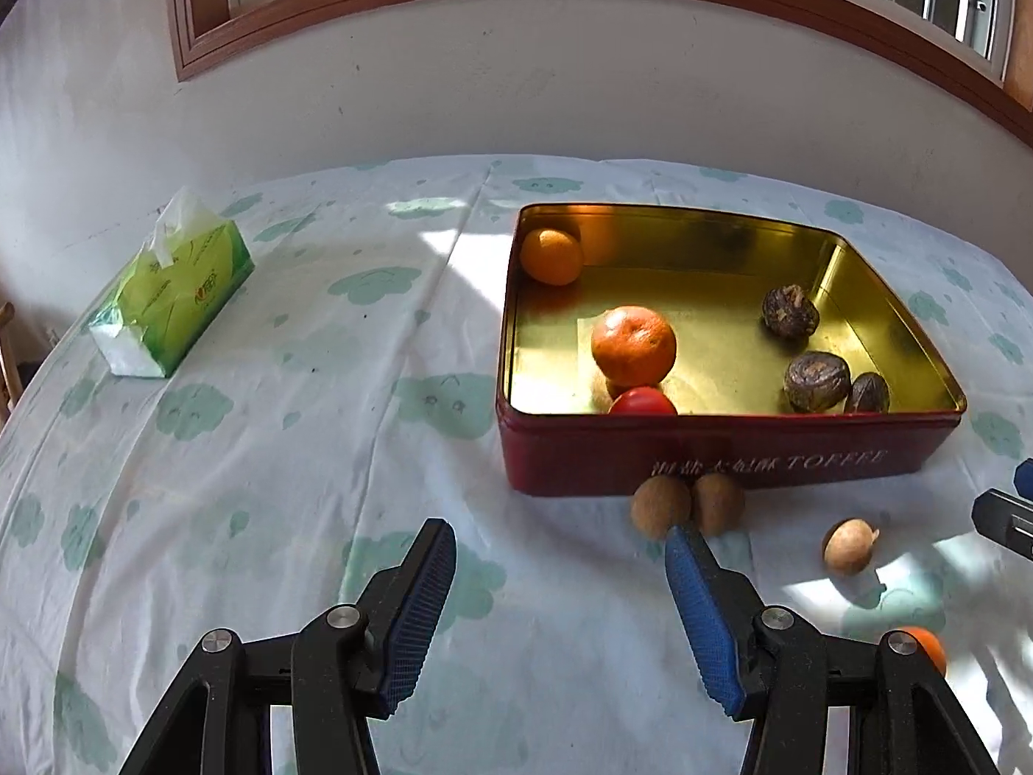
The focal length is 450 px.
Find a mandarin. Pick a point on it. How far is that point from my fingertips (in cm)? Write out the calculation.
Where the fingertips would meet: pixel (558, 527), depth ~ 13.1 cm
Mandarin: pixel (635, 345), depth ~ 20.6 cm
Ahead = object depth - fingertip depth = 20.6 - 13.1 = 7.5 cm
Right of the fingertips ~ 3.6 cm
Down from the fingertips ~ -6.4 cm
Total distance = sqrt(ahead**2 + right**2 + down**2) = sqrt(7.5**2 + 3.6**2 + (-6.4)**2) = 10.5 cm
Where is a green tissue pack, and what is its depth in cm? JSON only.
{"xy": [194, 262], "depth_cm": 24.5}
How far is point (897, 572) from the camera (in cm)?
16.0
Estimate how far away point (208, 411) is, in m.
0.21
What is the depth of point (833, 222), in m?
0.40
